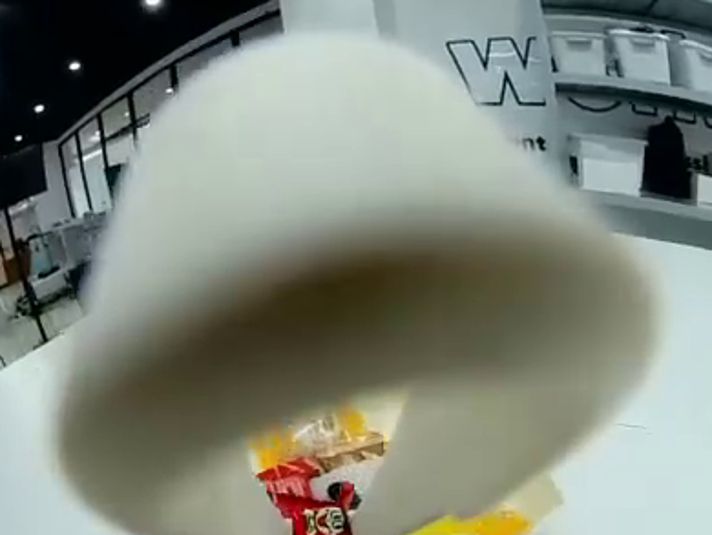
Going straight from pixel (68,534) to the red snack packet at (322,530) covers 0.20 m.
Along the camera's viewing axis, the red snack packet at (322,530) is 0.12 m out.
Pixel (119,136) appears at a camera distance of 4.28 m.
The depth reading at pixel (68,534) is 0.16 m.
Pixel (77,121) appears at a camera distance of 4.36 m.
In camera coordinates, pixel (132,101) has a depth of 3.98 m.
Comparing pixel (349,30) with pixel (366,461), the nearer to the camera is pixel (366,461).
